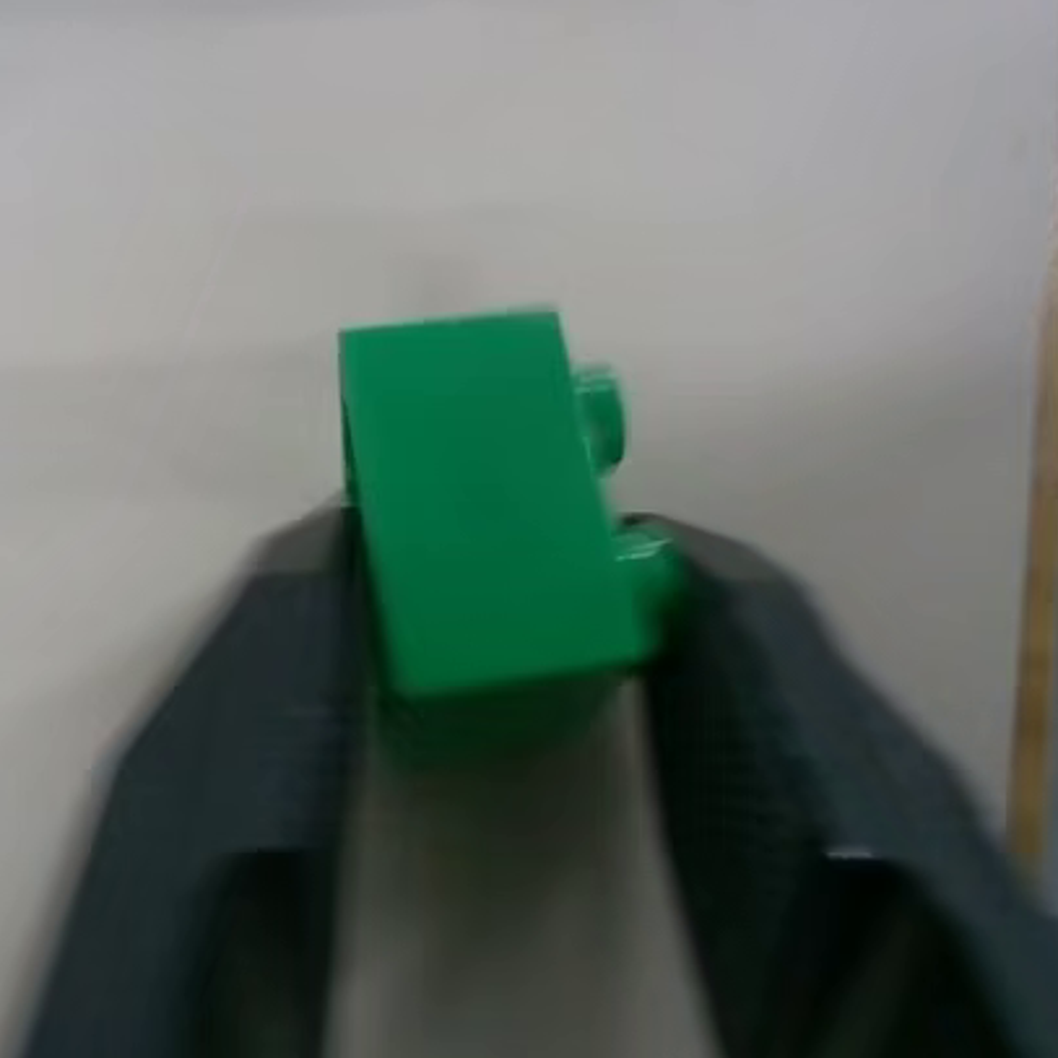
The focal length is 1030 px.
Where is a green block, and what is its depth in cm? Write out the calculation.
Position in the image: (513, 609)
Opposite edges: (367, 550), (612, 515)
Size in the image = sqrt((612 - 367)**2 + (550 - 515)**2) = 247 px
True size ~ 2.0 cm
Distance from the camera = focal length * true size / size in the image = 1030 * 2.0 / 247 = 8.3 cm
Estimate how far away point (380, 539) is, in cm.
8.2
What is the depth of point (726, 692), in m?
0.073
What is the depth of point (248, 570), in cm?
8.2
